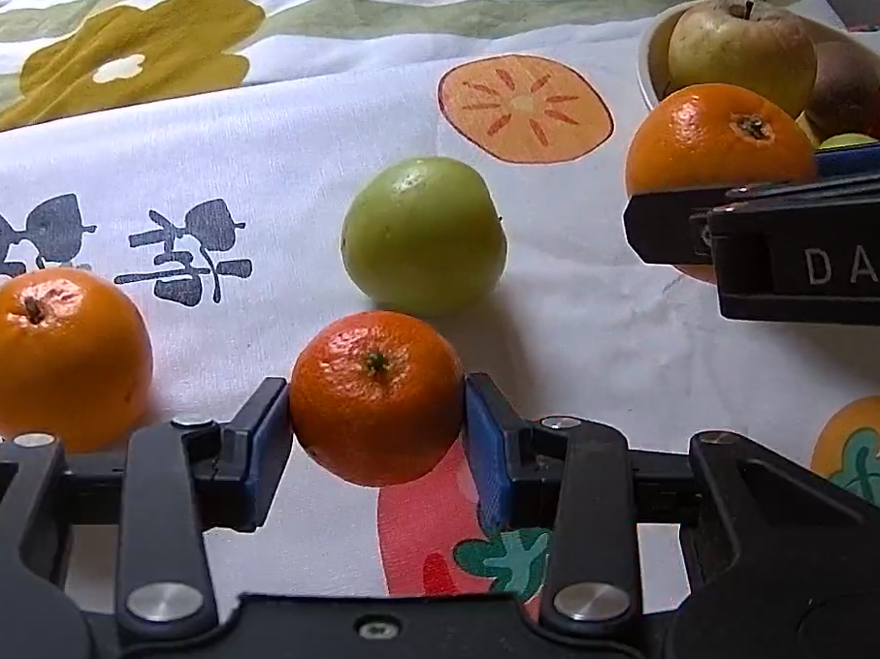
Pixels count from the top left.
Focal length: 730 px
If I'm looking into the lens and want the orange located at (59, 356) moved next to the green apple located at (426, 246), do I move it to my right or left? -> left
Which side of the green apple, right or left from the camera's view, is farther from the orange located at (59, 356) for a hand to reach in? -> right
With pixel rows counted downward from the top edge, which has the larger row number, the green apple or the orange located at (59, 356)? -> the orange
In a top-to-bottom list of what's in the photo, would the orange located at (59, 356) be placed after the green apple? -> yes
